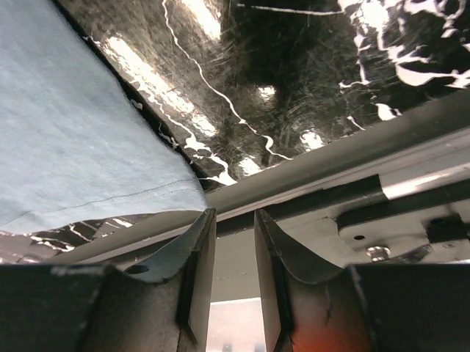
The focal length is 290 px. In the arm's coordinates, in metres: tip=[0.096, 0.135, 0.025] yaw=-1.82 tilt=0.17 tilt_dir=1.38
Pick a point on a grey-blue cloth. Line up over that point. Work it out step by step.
Grey-blue cloth: pixel (82, 158)
Where the gripper would land: (241, 183)
Offset right in the picture ~ -0.090 m
Offset up in the picture ~ 0.011 m
Picture right, in the arm's axes = (cos(yaw), sin(yaw)) = (cos(-1.82), sin(-1.82)) = (-0.247, -0.969)
Picture up, in the arm's axes = (-sin(yaw), cos(yaw)) = (0.969, -0.247)
Move = offset right * picture right + offset up * picture up = -0.090 * (-0.247, -0.969) + 0.011 * (0.969, -0.247) = (0.033, 0.084) m
Goal = tip + move = (0.096, 0.135) + (0.033, 0.084) = (0.129, 0.219) m
Length of the move = sqrt(0.033**2 + 0.084**2) = 0.090 m
Lined up already (within 0.02 m)? 0.090 >= 0.02, so no
